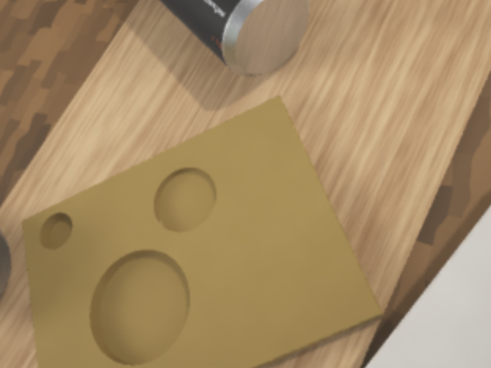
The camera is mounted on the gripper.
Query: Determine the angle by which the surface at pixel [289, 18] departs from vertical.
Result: 0 degrees
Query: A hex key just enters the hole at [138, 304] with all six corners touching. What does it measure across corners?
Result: 2.0 inches
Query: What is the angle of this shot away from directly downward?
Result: 28 degrees
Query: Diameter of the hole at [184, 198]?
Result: 1.3 inches
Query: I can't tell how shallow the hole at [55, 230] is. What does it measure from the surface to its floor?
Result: 0.3 inches
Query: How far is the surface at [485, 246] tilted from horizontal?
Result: 0 degrees
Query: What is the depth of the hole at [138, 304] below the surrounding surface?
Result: 0.3 inches
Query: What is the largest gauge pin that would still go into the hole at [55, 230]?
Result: 0.8 inches
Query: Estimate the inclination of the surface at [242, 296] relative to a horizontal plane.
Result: 0 degrees
